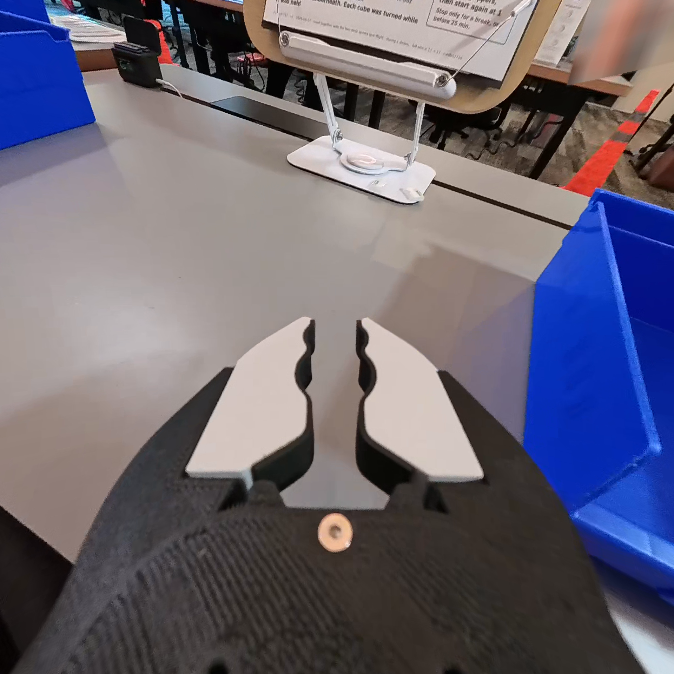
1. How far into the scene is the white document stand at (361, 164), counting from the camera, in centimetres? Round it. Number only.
46
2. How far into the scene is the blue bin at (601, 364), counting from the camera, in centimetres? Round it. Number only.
15
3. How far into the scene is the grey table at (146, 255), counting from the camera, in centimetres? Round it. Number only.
28
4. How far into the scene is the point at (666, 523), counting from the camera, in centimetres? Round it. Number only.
19
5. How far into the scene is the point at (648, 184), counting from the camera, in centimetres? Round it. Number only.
287
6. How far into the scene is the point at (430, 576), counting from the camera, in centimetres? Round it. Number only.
5
